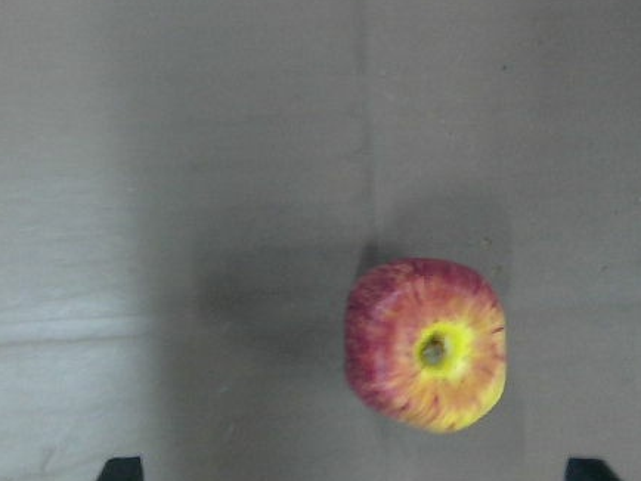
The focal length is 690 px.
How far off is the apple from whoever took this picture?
24cm
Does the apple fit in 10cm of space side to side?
Yes
